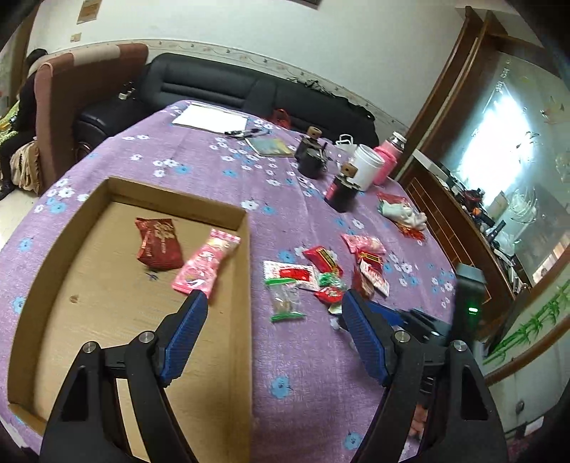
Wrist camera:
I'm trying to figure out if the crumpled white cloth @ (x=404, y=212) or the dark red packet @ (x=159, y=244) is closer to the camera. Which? the dark red packet
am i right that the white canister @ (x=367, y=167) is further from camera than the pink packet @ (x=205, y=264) yes
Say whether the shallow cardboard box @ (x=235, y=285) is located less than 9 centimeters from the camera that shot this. no
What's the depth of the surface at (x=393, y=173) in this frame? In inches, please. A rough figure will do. 61 inches
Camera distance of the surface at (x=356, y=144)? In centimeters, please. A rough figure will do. 149 centimeters
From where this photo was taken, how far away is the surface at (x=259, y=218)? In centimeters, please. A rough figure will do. 33 centimeters
